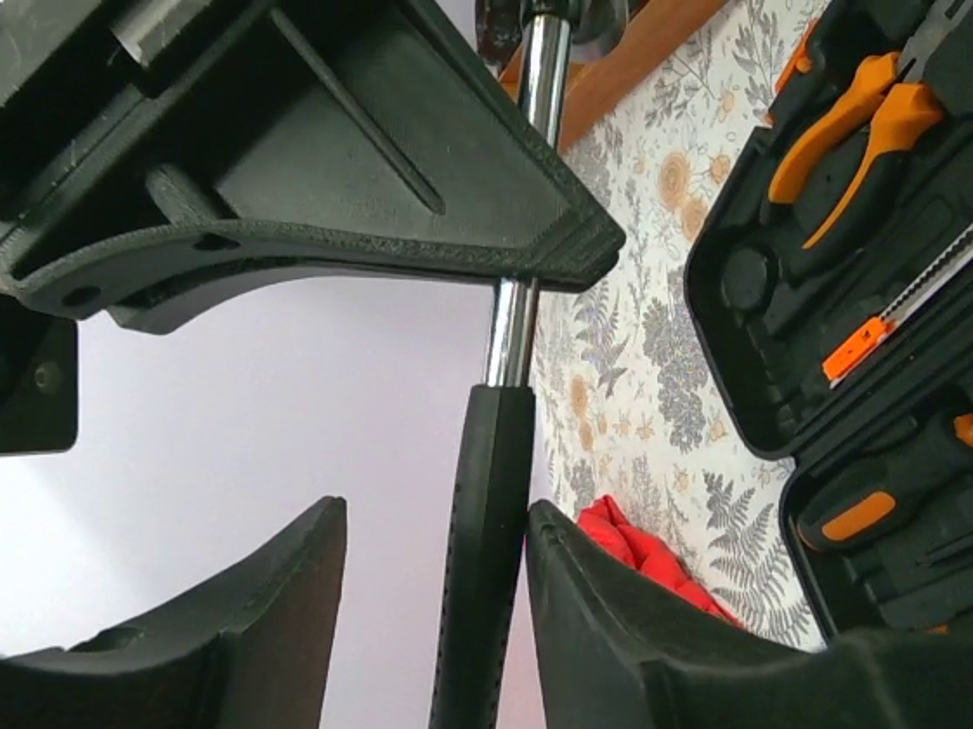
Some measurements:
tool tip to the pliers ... 26.2 centimeters
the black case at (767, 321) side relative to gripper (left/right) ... right
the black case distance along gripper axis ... 18.8 centimeters
